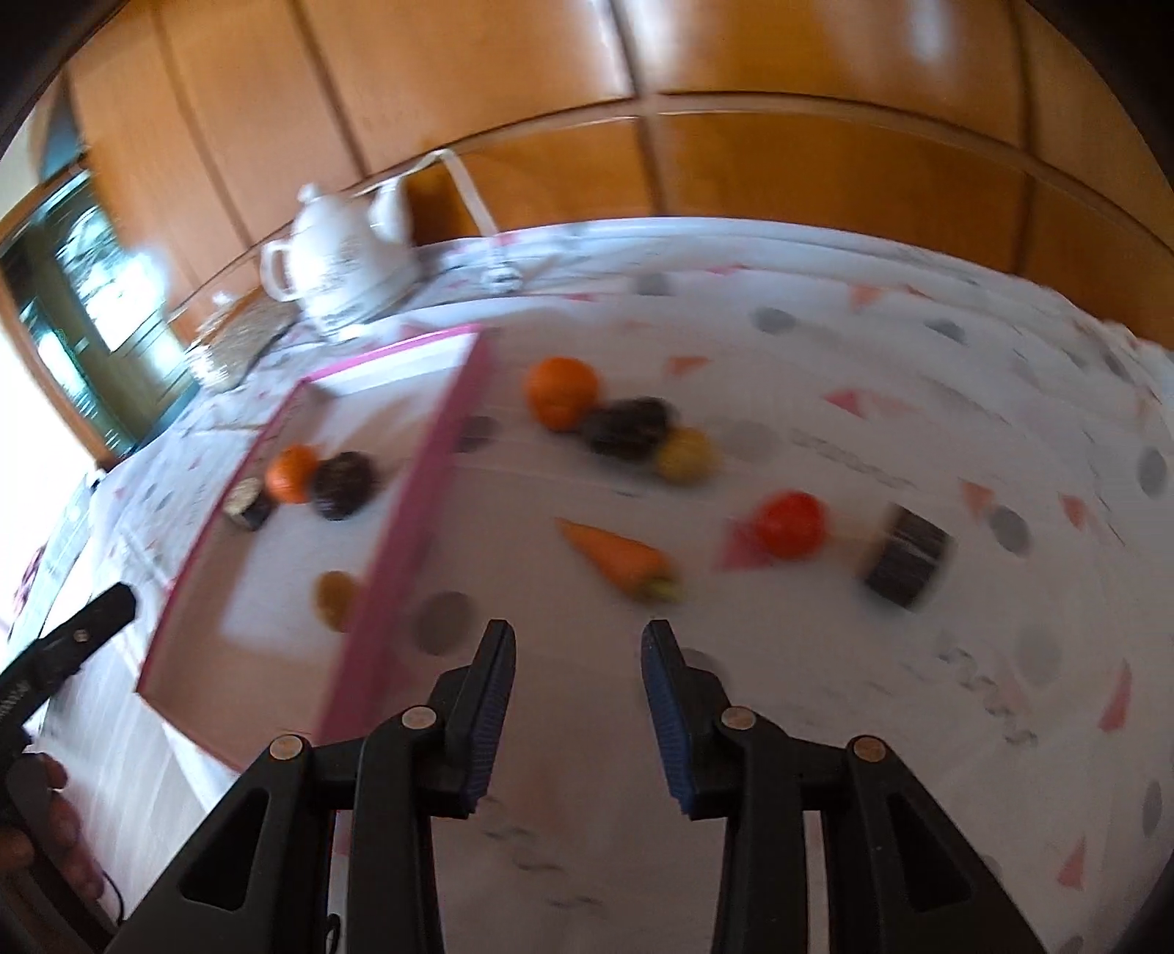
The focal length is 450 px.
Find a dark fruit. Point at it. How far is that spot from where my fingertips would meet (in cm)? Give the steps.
Where the fingertips would meet: pixel (580, 636), depth ≈ 12.9 cm
Dark fruit: pixel (629, 428), depth ≈ 20.0 cm
Forward = object depth − fingertip depth = 20.0 − 12.9 = 7.1 cm
Right of the fingertips ≈ 2.3 cm
Down from the fingertips ≈ -7.4 cm
Total distance = √(forward² + right² + down²) = √(7.1² + 2.3² + (-7.4)²) = 10.5 cm
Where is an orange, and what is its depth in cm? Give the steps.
Position in the image: (560, 385)
Edges: (525, 394), (599, 394)
Apparent size = 599 − 525 = 74 px
Actual size ≈ 3.9 cm
Distance from the camera = focal length × actual size / apparent size = 450 × 3.9 / 74 = 23.7 cm
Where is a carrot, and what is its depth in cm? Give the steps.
Position in the image: (637, 568)
Edges: (608, 579), (628, 539)
Apparent size = √((628 − 608)² + (579 − 539)²) = 45 px
Actual size ≈ 1.7 cm
Distance from the camera = focal length × actual size / apparent size = 450 × 1.7 / 45 = 17.0 cm
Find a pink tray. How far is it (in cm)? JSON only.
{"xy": [242, 664], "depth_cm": 19.3}
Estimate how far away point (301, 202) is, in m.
0.49
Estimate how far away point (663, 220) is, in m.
0.38
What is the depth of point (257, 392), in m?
0.46
